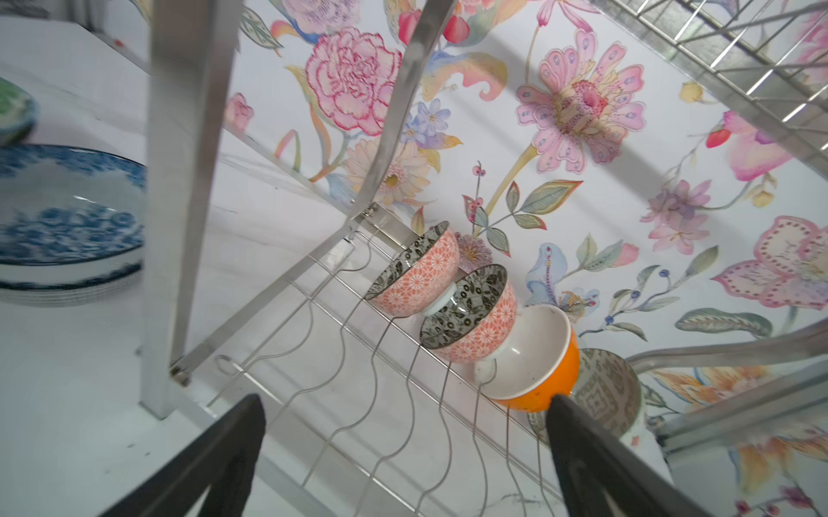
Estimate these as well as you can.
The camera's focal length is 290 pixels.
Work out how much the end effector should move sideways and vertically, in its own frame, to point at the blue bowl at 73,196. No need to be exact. left by 26 centimeters, then up by 2 centimeters
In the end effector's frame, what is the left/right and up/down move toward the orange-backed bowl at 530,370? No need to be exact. right by 12 centimeters, then down by 13 centimeters
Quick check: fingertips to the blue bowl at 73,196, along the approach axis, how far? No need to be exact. ~15 centimeters
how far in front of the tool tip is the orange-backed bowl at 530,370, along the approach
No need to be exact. ~14 centimeters
